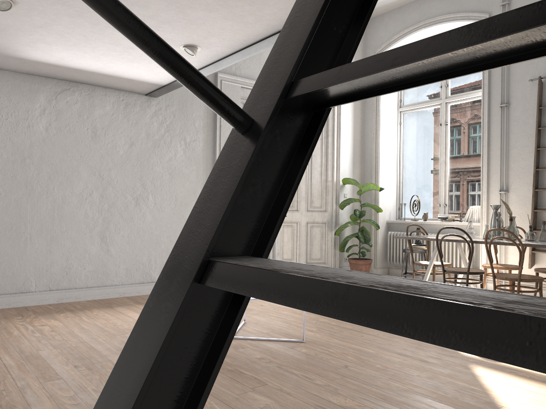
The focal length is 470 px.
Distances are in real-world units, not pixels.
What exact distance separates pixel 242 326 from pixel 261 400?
1.68 meters

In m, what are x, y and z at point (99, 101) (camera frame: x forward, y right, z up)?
(5.49, -2.01, 1.24)

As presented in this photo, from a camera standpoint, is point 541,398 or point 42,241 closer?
point 541,398

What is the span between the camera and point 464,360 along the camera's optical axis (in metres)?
3.36

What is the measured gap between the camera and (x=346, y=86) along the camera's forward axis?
0.54 m

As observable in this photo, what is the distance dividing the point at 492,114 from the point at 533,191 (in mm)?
1220

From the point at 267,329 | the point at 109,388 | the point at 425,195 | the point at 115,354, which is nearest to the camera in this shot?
the point at 109,388

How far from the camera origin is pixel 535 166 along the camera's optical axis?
5.89 metres

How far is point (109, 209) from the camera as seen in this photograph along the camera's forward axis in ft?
18.2

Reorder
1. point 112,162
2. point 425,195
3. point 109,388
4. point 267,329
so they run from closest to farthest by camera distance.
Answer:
point 109,388
point 267,329
point 112,162
point 425,195

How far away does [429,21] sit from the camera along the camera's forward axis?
7218 mm

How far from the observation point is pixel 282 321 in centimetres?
446

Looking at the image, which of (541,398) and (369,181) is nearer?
(541,398)

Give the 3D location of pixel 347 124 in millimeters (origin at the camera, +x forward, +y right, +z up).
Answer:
(8019, 1270, 1421)

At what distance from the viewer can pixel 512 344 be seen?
0.81 feet

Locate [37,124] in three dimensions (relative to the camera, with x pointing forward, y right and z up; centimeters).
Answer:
(508, -253, 90)

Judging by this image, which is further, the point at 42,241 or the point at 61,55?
the point at 42,241

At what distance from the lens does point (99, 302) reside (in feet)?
17.3

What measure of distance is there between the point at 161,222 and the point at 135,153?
0.91 m

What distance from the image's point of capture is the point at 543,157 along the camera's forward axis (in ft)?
19.4

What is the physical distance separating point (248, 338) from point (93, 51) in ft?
9.48

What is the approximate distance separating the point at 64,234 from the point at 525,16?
551 centimetres

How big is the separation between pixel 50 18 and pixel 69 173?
2110 millimetres
